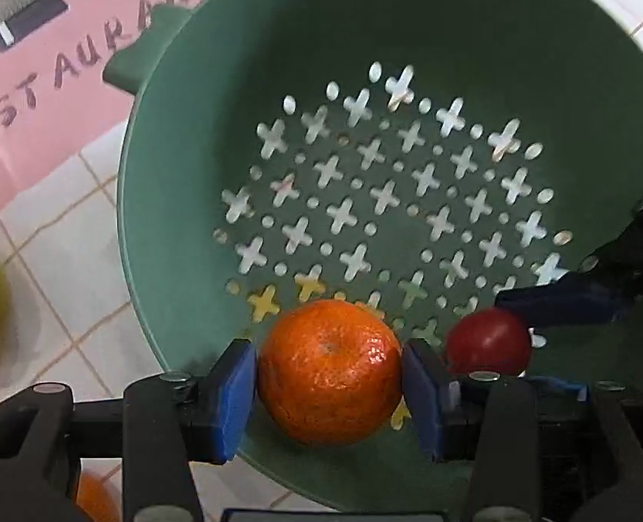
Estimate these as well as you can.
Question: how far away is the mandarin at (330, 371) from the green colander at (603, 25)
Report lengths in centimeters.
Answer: 16.5 cm.

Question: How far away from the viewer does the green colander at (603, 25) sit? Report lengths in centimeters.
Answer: 19.1 cm.

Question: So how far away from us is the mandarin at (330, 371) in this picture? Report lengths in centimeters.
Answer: 14.4 cm.

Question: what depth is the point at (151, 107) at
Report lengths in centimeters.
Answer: 16.3 cm.

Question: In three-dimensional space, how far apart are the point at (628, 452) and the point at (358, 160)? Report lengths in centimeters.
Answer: 19.3 cm.

